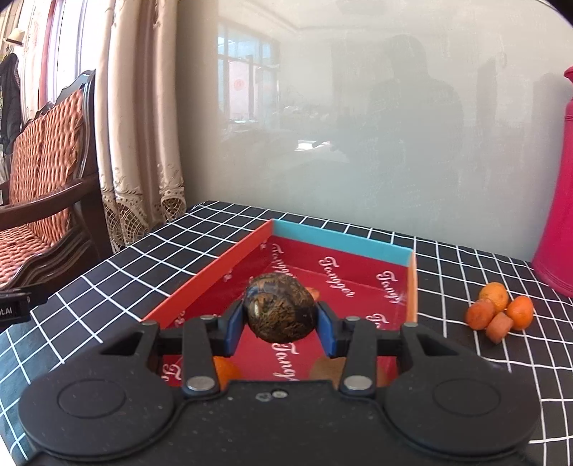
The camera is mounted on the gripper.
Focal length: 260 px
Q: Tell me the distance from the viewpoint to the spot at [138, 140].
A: 49.4cm.
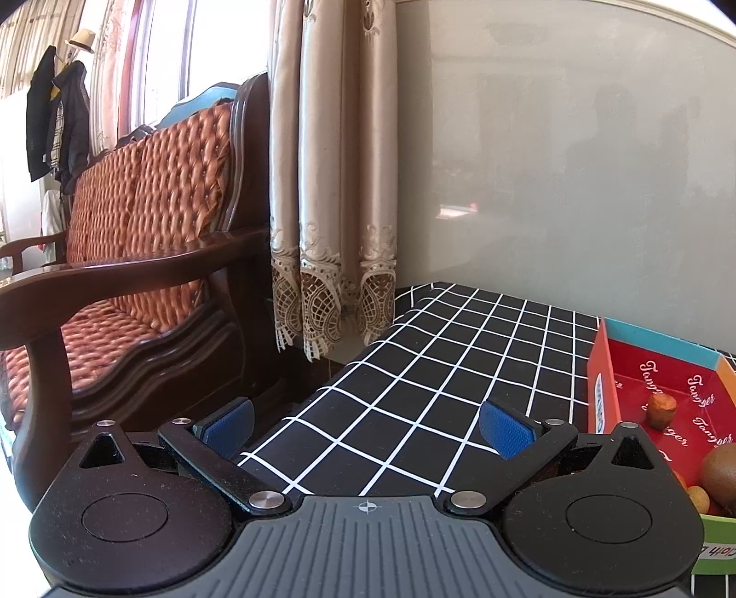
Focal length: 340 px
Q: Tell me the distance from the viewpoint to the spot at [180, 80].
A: 89.6cm.
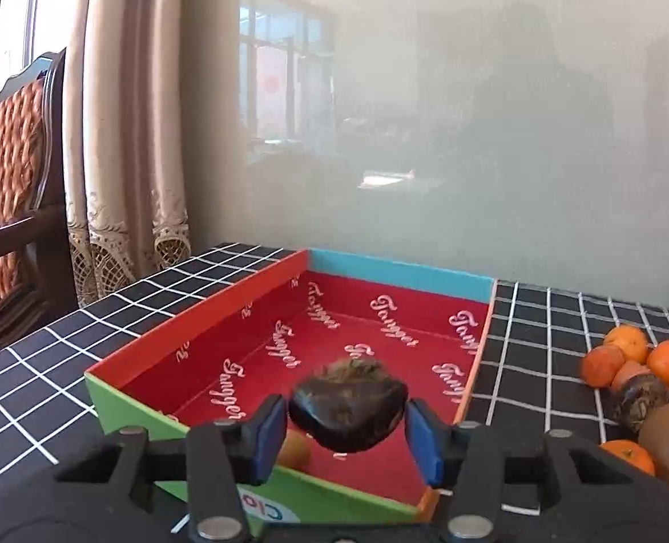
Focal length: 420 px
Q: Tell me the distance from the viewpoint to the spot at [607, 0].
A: 35.5cm.
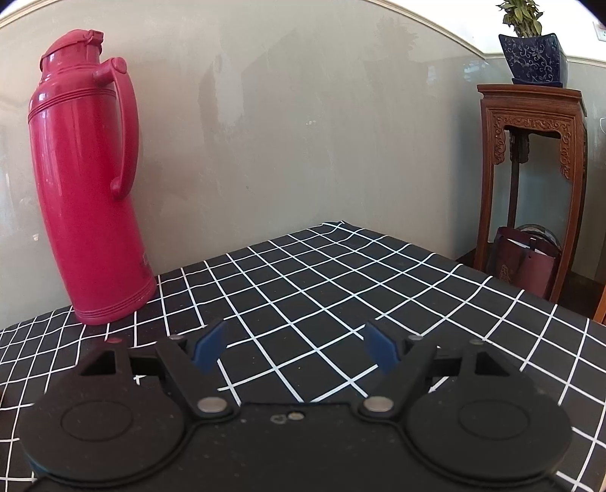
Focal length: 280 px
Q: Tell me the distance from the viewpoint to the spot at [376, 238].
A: 42.0cm.
